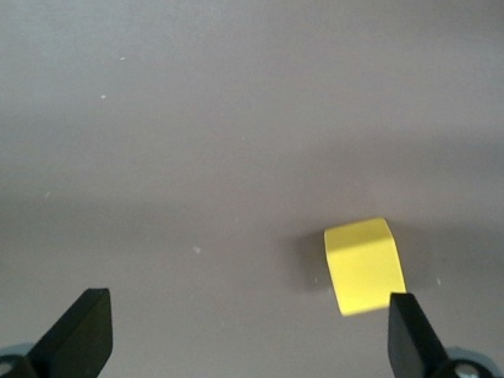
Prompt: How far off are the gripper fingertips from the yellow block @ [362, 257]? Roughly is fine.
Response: 184 millimetres

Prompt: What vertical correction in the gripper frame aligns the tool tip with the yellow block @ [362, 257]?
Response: down 49 millimetres

